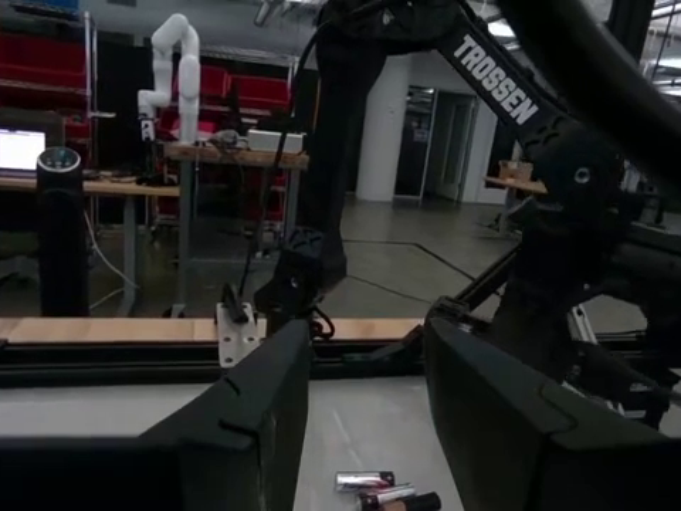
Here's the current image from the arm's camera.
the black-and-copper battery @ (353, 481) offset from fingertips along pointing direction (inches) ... 7.6
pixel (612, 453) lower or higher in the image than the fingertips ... lower
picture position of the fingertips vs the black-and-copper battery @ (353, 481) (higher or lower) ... higher
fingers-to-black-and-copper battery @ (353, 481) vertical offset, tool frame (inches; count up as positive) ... -9.5
